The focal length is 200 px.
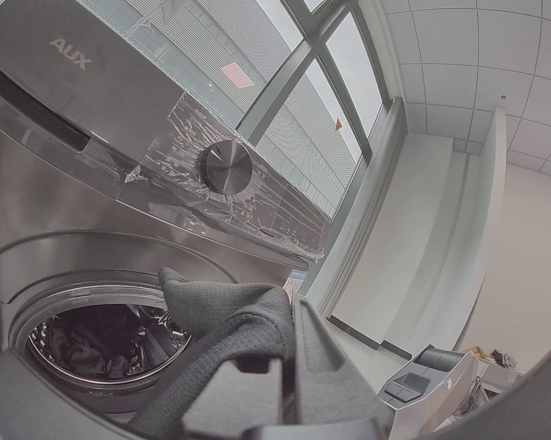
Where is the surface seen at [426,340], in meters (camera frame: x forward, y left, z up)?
(1.782, -1.680, -1.450)

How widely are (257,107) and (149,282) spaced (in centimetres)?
111.0

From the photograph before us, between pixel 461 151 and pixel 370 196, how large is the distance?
1777 mm

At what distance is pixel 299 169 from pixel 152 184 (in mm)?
1408

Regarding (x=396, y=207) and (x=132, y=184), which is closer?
(x=132, y=184)

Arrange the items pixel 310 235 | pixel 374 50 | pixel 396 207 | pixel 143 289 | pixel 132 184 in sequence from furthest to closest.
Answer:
pixel 396 207 → pixel 374 50 → pixel 310 235 → pixel 143 289 → pixel 132 184

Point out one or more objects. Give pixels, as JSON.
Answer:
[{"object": "cloth", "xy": [222, 304]}]

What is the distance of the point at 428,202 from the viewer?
6.640ft

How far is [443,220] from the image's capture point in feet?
6.621

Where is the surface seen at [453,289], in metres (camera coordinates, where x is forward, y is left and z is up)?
(1.782, -2.014, -0.883)

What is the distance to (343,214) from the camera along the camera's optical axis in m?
1.993

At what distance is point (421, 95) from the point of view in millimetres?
1738

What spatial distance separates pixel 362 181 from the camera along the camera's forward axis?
1.983 metres

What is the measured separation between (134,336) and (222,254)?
1.685ft

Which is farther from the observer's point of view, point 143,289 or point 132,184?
point 143,289

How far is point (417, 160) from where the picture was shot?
7.219 ft

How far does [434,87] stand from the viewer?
5.013ft

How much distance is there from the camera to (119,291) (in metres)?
0.185
